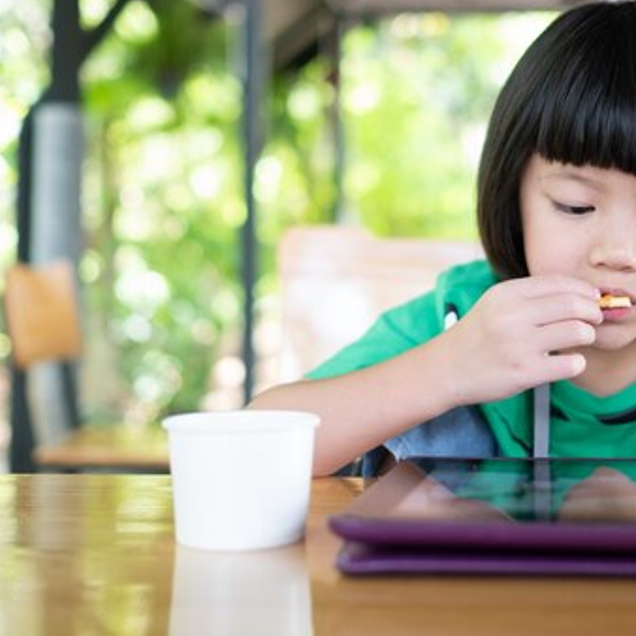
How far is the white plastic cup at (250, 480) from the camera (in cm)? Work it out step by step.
Edges: (162, 423), (319, 423)
True span: about 8.8 cm
Apparent span = 319 - 162 = 157 px
Focal length: about 1260 px
Distance from the camera = focal length * true span / apparent span = 1260 * 8.8 / 157 = 70.6 cm
